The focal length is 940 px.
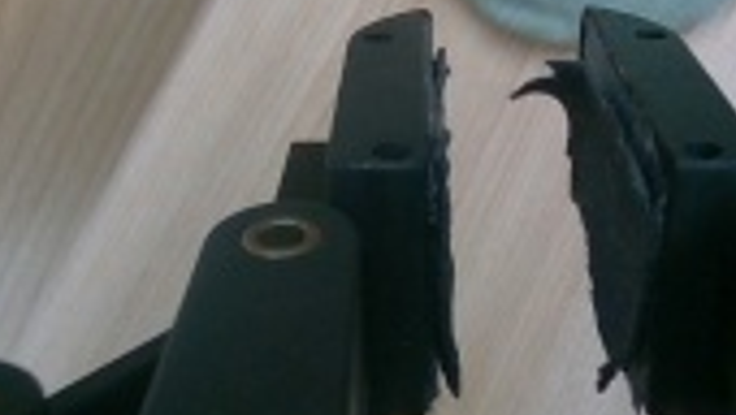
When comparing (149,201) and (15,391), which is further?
(149,201)

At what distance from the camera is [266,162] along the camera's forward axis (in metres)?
0.18

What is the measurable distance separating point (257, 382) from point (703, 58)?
0.15m

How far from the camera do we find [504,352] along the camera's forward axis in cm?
18.2

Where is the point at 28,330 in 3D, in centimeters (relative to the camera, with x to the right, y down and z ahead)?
(-6.3, 2.2, 18.3)

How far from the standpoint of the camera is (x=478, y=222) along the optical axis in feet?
0.60

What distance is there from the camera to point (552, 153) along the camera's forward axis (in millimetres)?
185

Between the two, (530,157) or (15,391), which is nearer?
(15,391)

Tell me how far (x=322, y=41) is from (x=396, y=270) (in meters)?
0.12

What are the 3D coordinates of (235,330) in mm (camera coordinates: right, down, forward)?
(-9, 8, 65)

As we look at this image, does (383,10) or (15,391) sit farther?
(383,10)

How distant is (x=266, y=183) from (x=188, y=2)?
40mm

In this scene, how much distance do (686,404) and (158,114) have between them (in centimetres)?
12.8

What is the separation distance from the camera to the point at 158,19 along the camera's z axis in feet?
0.62

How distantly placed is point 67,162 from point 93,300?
27 millimetres

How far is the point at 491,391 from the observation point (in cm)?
18.1

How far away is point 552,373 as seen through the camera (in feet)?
0.59

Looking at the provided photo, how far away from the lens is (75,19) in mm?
188

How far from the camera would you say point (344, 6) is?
0.19 meters

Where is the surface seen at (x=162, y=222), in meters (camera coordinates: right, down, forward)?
(-0.039, 0.002, 0.185)
